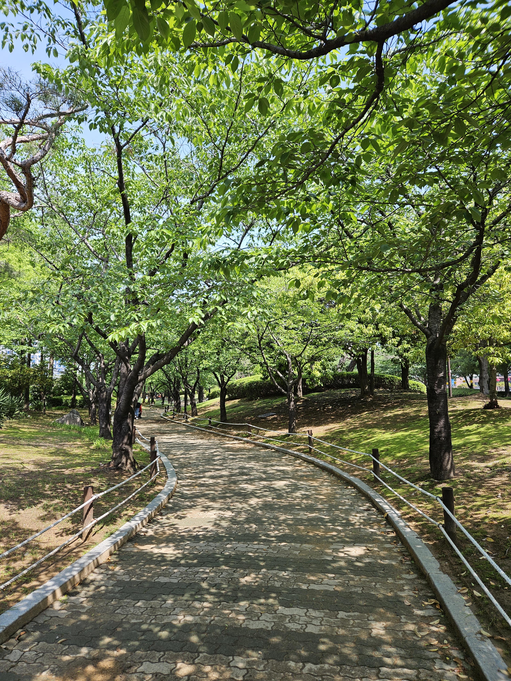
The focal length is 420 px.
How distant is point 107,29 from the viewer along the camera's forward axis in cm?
650

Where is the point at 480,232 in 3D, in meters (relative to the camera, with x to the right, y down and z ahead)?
(3.09, -1.48, 5.78)

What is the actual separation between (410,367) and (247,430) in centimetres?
2340

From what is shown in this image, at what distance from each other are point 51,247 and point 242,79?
8842 millimetres

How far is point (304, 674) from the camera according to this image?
3758mm

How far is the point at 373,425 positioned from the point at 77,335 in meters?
13.9

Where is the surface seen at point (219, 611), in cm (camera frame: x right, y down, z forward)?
(-42, 318, 495)

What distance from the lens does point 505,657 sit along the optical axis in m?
3.80

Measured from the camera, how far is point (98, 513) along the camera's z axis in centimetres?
864

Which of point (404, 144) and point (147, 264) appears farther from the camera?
point (147, 264)

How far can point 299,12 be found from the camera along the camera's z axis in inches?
144

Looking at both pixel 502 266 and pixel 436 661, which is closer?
pixel 436 661

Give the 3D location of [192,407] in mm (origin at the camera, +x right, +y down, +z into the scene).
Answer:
(-5970, 6324, 39781)

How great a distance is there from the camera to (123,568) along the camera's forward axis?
251 inches

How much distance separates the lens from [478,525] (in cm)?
706

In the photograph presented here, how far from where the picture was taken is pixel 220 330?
1574 cm

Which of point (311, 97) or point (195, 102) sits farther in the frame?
point (195, 102)

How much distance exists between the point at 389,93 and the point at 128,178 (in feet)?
30.3

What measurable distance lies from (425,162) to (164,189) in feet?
29.9

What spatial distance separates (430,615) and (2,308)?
409 inches

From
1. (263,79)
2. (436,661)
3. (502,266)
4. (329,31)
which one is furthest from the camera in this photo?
(502,266)

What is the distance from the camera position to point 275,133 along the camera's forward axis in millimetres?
10703

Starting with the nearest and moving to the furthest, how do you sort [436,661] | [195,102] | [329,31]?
[436,661] < [329,31] < [195,102]
